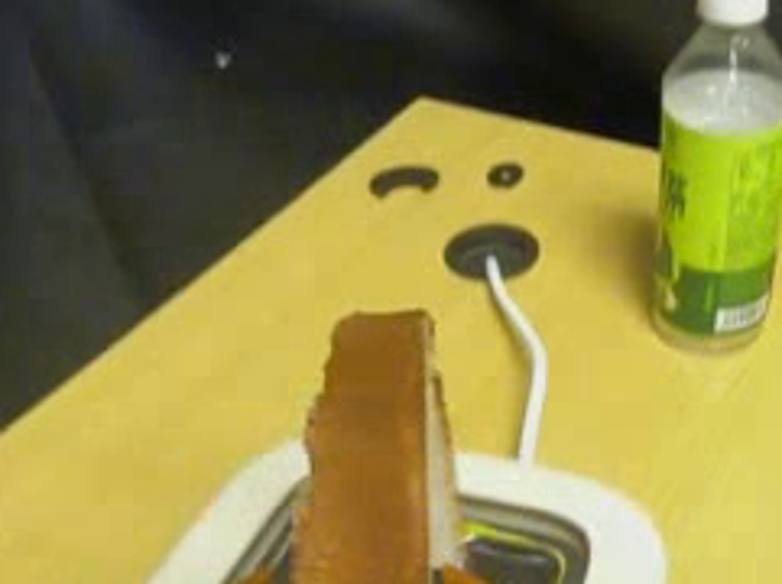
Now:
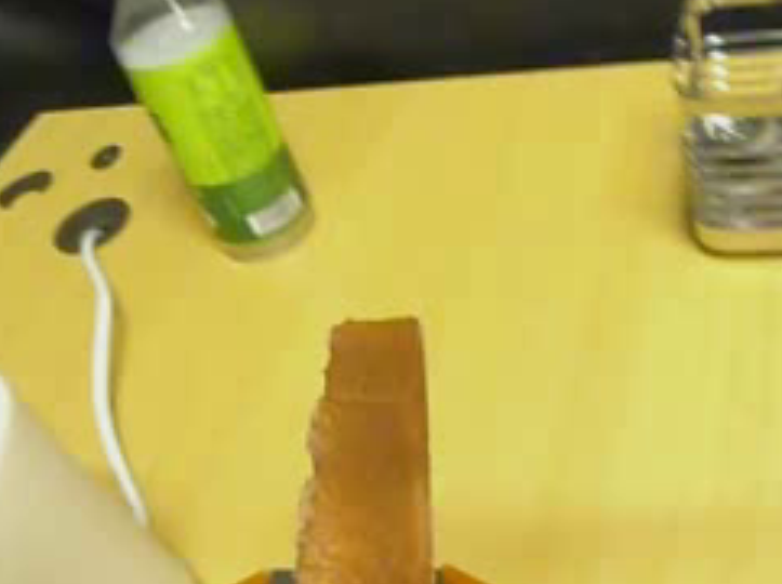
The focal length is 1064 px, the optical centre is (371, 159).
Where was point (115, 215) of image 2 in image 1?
[518, 247]
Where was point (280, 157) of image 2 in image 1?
[772, 256]
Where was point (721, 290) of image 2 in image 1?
out of view
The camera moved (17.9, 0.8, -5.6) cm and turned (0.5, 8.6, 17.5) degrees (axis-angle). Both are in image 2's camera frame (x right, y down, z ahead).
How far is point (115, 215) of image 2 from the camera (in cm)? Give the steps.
In image 1: (518, 247)
Lens distortion: too large to triangulate
Depth ≈ 70.3 cm
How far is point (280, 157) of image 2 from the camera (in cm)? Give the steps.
In image 1: (772, 256)
Lens distortion: too large to triangulate
Depth ≈ 58.2 cm
